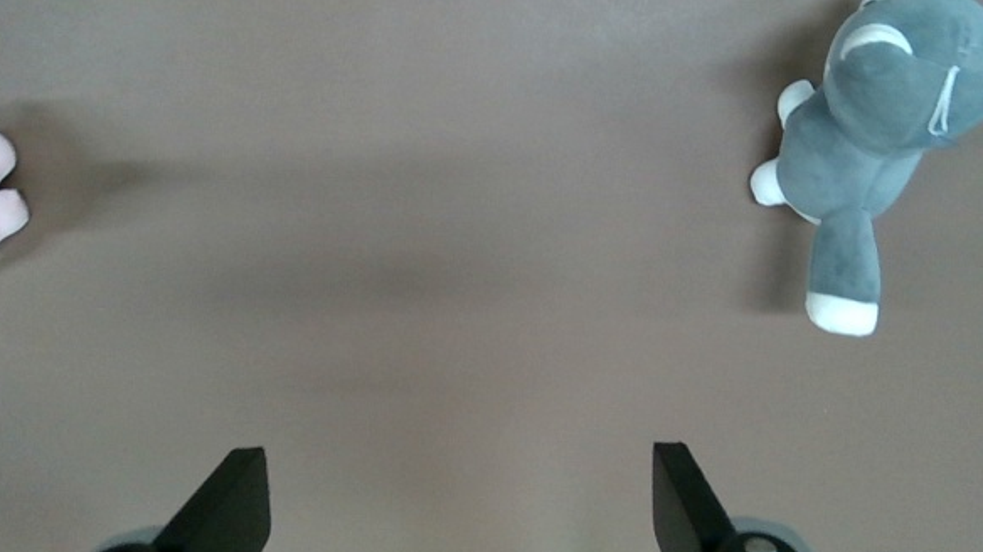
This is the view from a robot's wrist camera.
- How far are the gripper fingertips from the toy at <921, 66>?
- Approximately 16.2 inches.
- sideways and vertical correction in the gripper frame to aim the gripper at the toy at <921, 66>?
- 11.2 inches right; 5.0 inches up.
